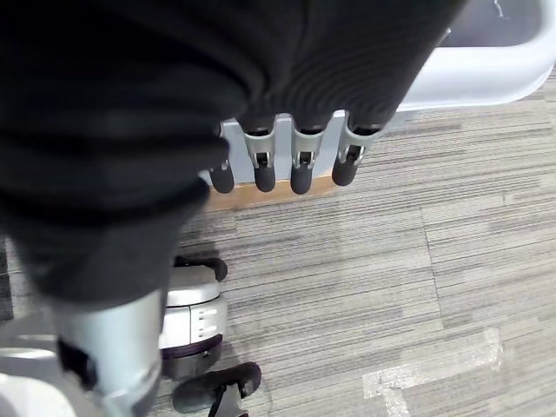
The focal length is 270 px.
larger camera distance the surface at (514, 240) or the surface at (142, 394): The surface at (514, 240).
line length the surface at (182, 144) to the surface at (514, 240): 0.973 m.
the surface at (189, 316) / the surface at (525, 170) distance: 0.962 m.
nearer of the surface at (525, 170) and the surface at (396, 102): The surface at (396, 102).
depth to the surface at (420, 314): 0.694 m.
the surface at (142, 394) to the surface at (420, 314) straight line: 0.746 m.
